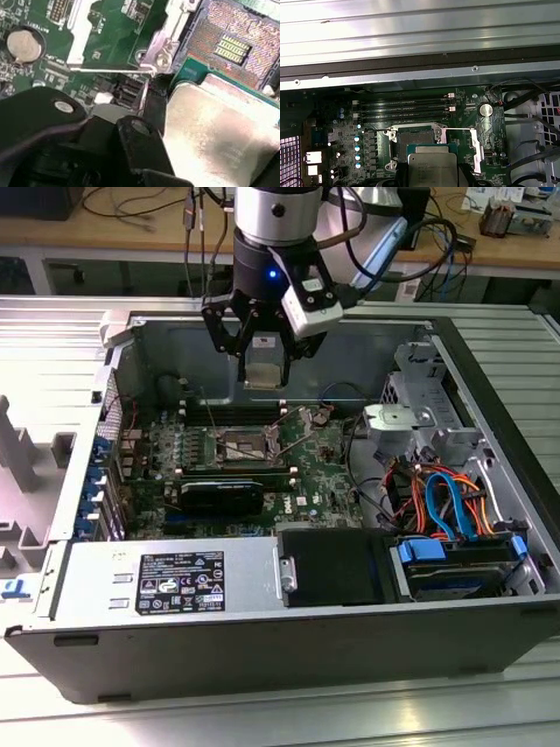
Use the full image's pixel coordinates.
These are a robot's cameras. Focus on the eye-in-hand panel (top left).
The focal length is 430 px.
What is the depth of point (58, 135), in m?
0.099
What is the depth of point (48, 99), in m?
0.106
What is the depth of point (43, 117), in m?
0.099
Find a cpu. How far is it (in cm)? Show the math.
Position in the image: (226, 143)
Edges: (165, 114), (262, 168)
Span in pixels = sqrt((262 - 165)^2 + (168 - 114)^2) = 111 px
Real span ≈ 4.0 cm
Distance = focal length * real span / span in pixels = 430 * 4.0 / 111 = 15.5 cm
